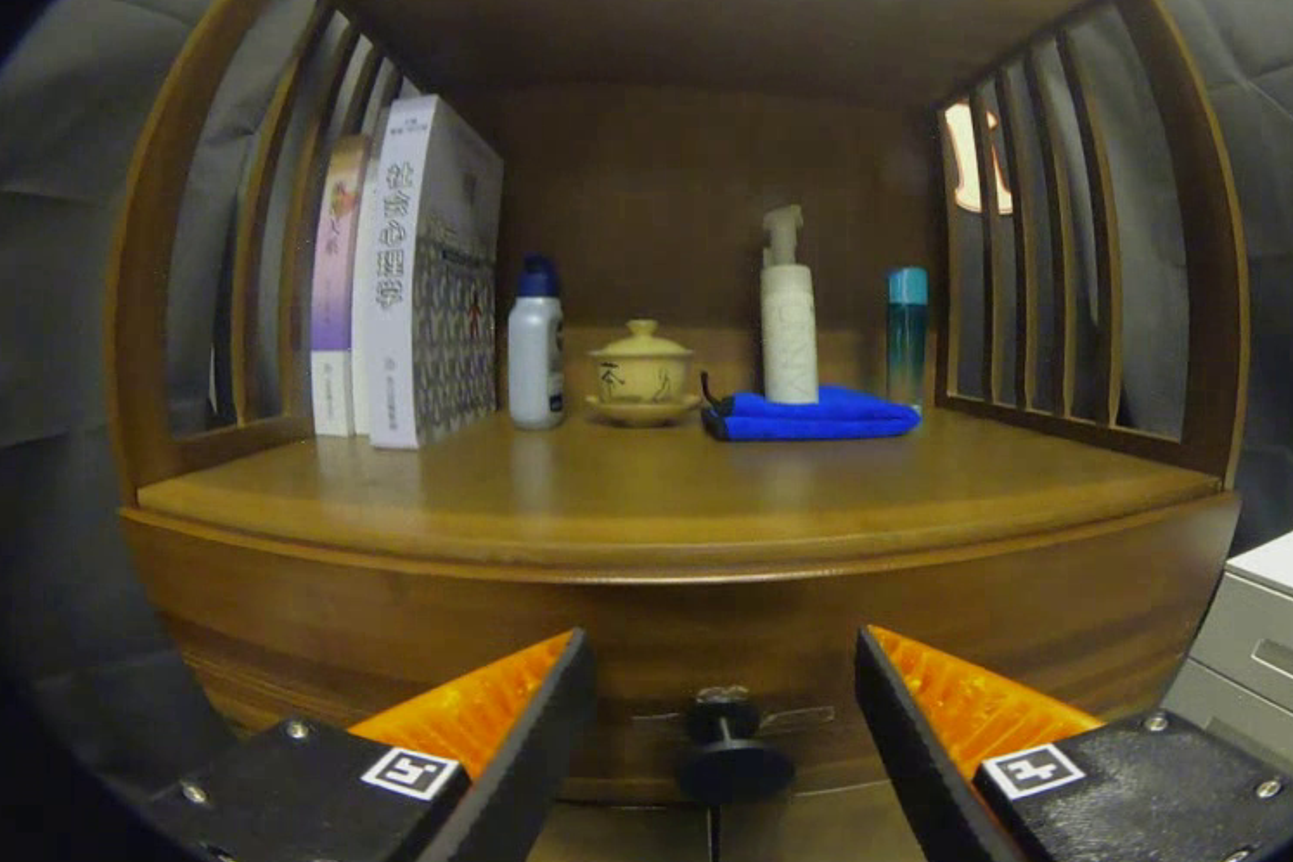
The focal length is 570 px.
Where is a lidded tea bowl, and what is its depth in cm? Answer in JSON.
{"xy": [643, 374], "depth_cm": 39.7}
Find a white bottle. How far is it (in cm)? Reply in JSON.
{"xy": [535, 350], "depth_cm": 37.9}
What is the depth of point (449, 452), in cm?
30.0
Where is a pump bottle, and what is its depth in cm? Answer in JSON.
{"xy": [788, 317], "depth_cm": 44.5}
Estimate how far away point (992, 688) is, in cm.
10.1
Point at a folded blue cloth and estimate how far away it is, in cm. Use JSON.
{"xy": [814, 414], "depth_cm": 37.3}
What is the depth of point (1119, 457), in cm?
28.7
